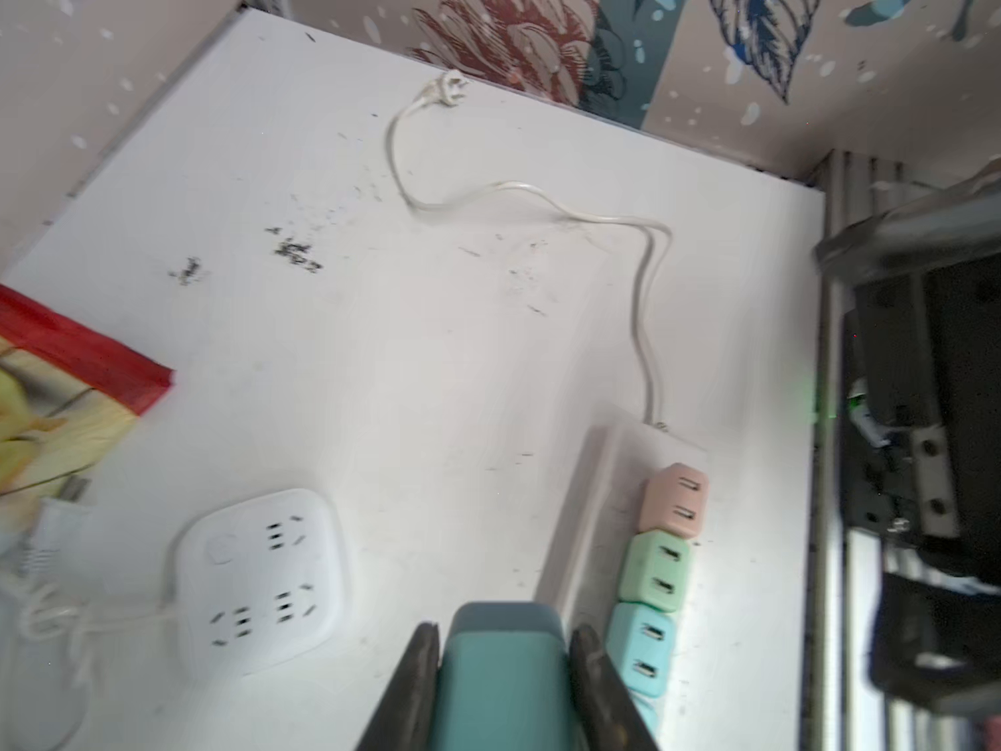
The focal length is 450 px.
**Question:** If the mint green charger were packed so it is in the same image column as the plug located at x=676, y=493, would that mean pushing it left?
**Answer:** No.

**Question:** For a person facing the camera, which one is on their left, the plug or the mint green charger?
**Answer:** The plug.

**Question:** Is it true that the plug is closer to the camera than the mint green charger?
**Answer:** No.

